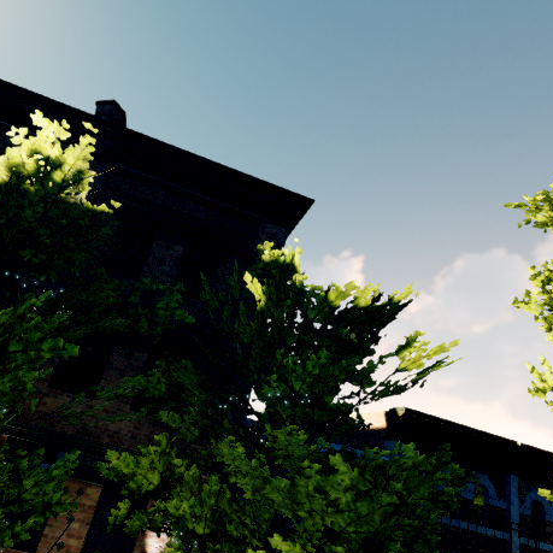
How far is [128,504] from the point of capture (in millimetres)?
4474

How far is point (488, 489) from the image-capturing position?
1192 cm

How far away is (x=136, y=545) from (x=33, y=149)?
7.54 m

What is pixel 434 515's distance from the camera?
5183 millimetres

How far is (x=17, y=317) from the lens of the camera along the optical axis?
3708 millimetres

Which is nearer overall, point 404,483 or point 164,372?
point 404,483

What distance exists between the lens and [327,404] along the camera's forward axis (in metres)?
5.09

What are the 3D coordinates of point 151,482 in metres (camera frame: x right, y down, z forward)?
(-1.62, 2.67, 4.63)

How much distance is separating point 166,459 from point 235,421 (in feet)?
12.3

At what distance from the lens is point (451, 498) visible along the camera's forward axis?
18.9ft

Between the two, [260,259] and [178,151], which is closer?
[260,259]

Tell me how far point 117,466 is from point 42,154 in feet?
14.2

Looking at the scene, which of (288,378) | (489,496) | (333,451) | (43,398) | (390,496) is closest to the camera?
(390,496)

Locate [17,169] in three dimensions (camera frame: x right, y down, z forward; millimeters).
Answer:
(-3621, -1479, 5164)

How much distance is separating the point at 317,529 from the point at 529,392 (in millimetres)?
13345

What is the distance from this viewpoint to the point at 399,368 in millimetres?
4730

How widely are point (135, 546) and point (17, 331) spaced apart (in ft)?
20.0

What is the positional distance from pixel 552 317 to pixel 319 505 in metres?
9.40

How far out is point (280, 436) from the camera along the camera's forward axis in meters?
4.40

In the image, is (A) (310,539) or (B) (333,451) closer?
(A) (310,539)

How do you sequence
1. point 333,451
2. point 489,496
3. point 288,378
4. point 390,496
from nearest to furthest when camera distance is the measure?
point 390,496 < point 288,378 < point 333,451 < point 489,496

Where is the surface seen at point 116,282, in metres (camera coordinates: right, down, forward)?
(-3.59, 0.16, 8.26)

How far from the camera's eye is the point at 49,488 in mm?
4125
